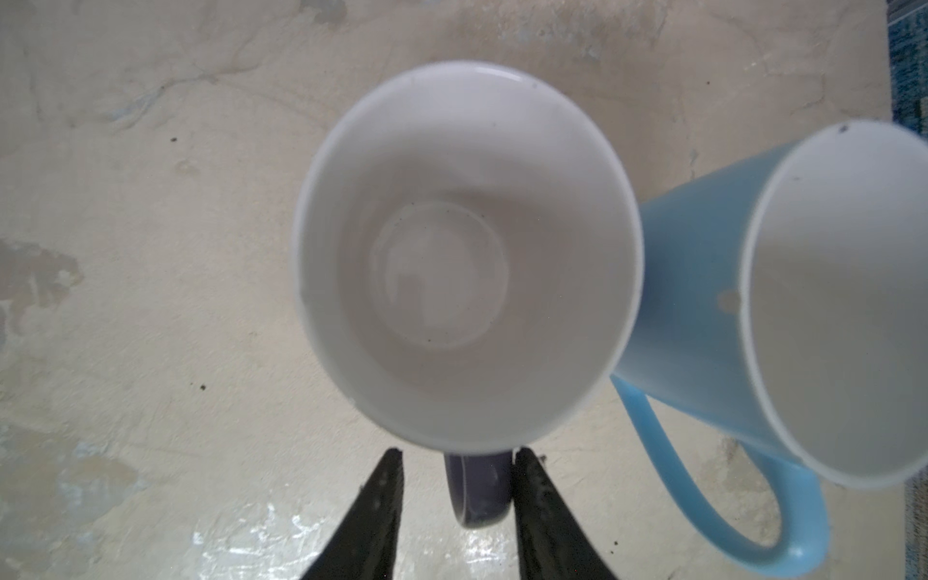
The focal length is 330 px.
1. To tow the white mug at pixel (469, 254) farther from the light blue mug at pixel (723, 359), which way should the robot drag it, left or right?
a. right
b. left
b. left
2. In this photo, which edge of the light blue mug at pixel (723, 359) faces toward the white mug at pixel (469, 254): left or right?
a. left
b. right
a. left
